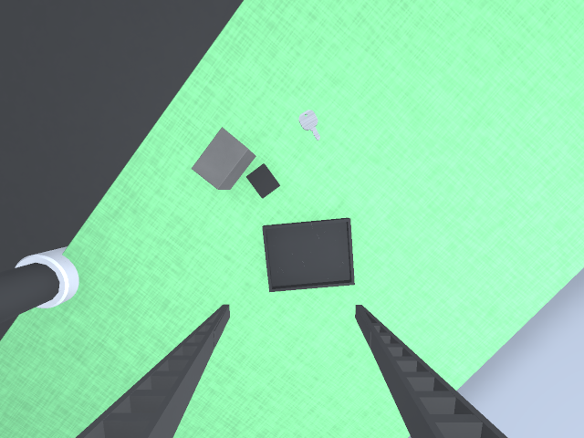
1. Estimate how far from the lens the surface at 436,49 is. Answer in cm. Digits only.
32.2
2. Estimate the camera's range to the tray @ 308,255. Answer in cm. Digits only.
35.8
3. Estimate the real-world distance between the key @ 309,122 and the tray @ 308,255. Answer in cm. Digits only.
20.5
